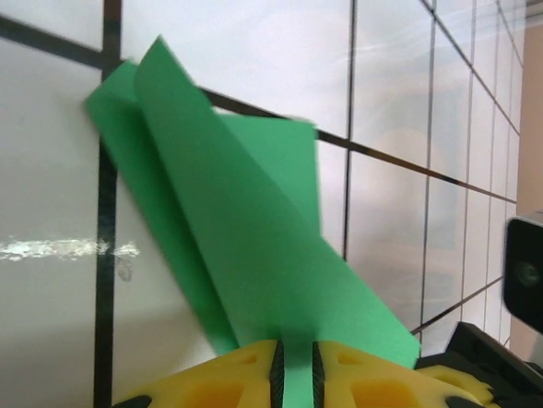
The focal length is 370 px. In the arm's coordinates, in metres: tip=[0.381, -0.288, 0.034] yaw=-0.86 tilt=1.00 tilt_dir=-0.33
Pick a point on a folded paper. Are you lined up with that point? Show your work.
Folded paper: at (249, 240)
Where the gripper would land if it went straight down: (287, 353)
Error right in the picture: about -0.013 m
Error up in the picture: about 0.031 m
Picture right, in the arm's axes = (cos(yaw), sin(yaw)) = (cos(-0.86), sin(-0.86)) = (0.652, -0.758)
Picture up, in the arm's axes = (-sin(yaw), cos(yaw)) = (0.758, 0.652)
Move = error right * picture right + error up * picture up = -0.013 * (0.652, -0.758) + 0.031 * (0.758, 0.652) = (0.015, 0.030) m
Goal = tip + move = (0.381, -0.288) + (0.015, 0.030) = (0.396, -0.258) m
Distance to move = sqrt(0.015^2 + 0.030^2) = 0.034 m
Lined up (within 0.02 m)? 0.034 >= 0.02, so no
